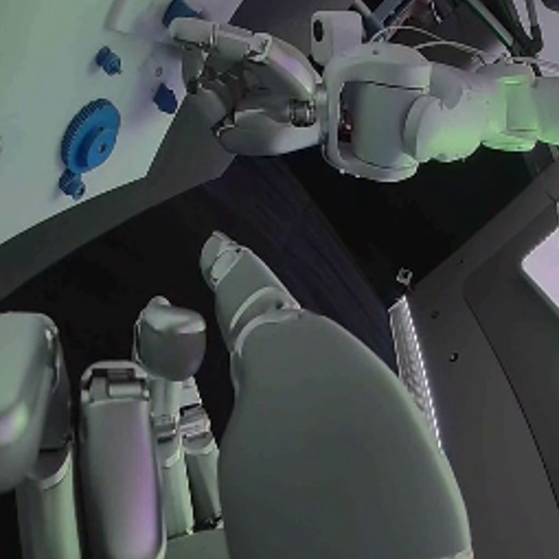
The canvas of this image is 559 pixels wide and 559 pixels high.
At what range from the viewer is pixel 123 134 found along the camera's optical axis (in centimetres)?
28.3

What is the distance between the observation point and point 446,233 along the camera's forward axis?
277.5 centimetres

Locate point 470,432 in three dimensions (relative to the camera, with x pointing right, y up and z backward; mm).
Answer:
(1152, -659, -1465)

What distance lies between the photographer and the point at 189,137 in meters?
0.451

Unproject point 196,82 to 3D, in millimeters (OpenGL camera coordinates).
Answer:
(-70, 146, -247)

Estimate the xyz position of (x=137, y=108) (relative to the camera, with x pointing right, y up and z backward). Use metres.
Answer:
(-0.140, 0.148, -0.273)

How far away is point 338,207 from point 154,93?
2.641 meters

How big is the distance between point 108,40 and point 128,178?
19.9cm

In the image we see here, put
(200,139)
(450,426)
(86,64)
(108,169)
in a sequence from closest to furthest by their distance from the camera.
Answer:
1. (86,64)
2. (108,169)
3. (200,139)
4. (450,426)

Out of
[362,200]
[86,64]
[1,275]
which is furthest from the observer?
[362,200]

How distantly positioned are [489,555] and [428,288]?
205.7 centimetres

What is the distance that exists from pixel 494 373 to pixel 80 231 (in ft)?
6.952

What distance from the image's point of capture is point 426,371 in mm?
2071

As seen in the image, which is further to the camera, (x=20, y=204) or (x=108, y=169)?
(x=108, y=169)

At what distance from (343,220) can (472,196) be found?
134.7cm

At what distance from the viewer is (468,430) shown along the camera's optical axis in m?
1.488

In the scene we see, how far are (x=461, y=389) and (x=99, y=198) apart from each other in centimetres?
209.3

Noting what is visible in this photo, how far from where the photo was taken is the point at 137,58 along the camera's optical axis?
22.0 centimetres

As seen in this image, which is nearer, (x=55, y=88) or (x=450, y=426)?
(x=55, y=88)

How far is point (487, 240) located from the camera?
249.6 centimetres

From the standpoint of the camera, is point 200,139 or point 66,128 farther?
point 200,139

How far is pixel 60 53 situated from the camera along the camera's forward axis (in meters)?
0.145

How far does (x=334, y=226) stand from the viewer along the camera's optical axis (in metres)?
2.849
